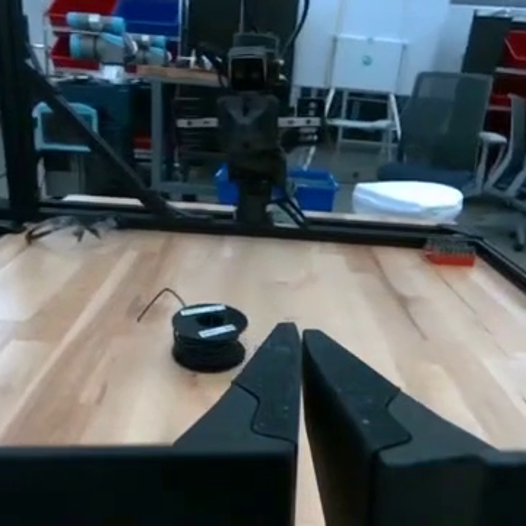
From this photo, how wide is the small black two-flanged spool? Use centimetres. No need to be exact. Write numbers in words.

Six centimetres

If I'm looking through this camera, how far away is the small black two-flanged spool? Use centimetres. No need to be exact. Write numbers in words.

Forty-two centimetres

